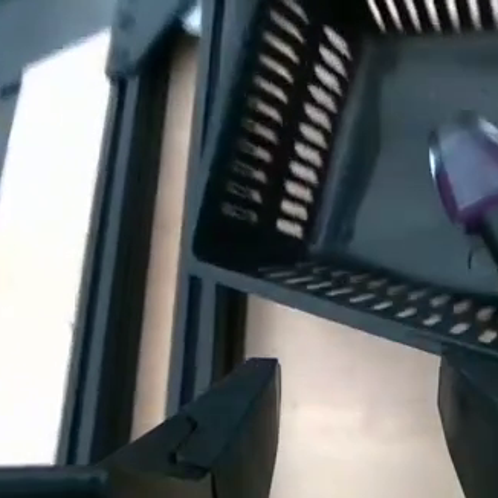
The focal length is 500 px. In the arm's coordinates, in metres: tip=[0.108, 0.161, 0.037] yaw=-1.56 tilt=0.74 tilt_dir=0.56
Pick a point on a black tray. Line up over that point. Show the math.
Black tray: at (323, 170)
Where the gripper would land: (420, 381)
Offset right in the picture: about -0.032 m
Offset up in the picture: about 0.082 m
Picture right, in the arm's axes = (cos(yaw), sin(yaw)) = (cos(-1.56), sin(-1.56)) = (0.011, -1.000)
Picture up, in the arm's axes = (-sin(yaw), cos(yaw)) = (1.000, 0.011)
Move = offset right * picture right + offset up * picture up = -0.032 * (0.011, -1.000) + 0.082 * (1.000, 0.011) = (0.082, 0.033) m
Target = tip + move = (0.108, 0.161) + (0.082, 0.033) = (0.190, 0.194) m
Length of the move = sqrt(0.082^2 + 0.033^2) = 0.088 m
Already lined up (within 0.02 m)? 0.088 >= 0.02, so no
